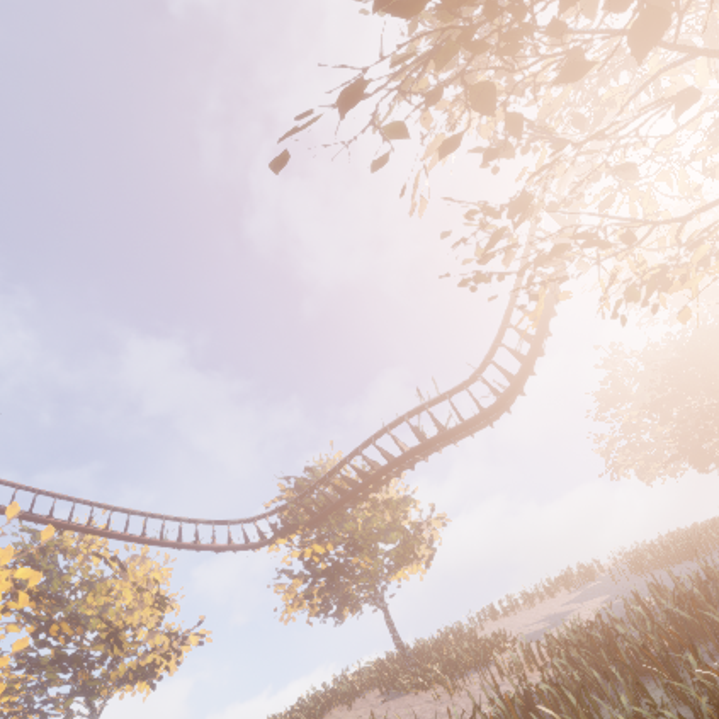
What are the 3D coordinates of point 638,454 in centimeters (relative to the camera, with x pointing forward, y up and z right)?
(4656, -848, 2376)

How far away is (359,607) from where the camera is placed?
29.3 metres

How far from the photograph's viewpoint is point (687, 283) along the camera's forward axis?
976 centimetres

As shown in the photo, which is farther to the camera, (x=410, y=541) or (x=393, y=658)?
(x=393, y=658)

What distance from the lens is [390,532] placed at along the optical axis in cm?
2412

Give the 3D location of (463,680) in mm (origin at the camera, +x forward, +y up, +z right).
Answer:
(18707, -11835, 3802)

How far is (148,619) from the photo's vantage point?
2612 cm

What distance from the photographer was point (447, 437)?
20.6 metres

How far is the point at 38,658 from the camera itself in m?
21.6

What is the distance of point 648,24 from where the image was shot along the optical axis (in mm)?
5864

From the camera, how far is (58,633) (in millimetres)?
21729

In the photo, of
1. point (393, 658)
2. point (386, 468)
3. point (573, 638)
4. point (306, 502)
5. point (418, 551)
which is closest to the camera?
point (573, 638)

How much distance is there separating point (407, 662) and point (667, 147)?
862 inches

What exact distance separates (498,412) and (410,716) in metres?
11.4

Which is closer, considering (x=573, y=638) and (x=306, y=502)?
(x=573, y=638)

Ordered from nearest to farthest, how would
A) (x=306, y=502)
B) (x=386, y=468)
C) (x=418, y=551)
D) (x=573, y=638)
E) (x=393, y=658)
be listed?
(x=573, y=638) < (x=386, y=468) < (x=418, y=551) < (x=306, y=502) < (x=393, y=658)

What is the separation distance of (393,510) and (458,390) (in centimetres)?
876

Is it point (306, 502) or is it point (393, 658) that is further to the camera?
point (393, 658)

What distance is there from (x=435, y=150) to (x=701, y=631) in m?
12.6

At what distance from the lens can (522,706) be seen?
1145 cm

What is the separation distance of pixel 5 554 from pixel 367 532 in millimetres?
15314

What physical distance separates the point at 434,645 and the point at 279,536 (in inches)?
412

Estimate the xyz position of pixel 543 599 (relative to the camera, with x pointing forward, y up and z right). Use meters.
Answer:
(33.64, -15.57, 11.79)
